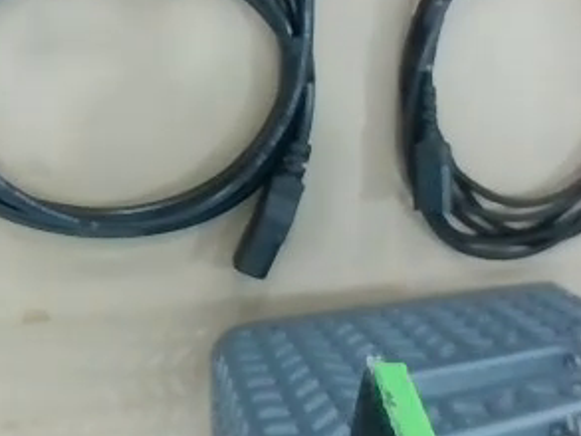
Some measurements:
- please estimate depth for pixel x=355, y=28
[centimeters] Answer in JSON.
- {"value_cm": 29.9}
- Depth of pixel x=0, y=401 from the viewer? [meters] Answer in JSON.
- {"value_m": 0.330}
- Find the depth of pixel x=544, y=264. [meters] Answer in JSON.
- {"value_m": 0.328}
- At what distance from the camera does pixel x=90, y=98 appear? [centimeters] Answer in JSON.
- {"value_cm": 29.9}
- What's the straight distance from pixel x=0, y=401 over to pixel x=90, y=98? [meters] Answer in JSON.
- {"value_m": 0.157}
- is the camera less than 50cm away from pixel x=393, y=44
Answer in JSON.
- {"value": true}
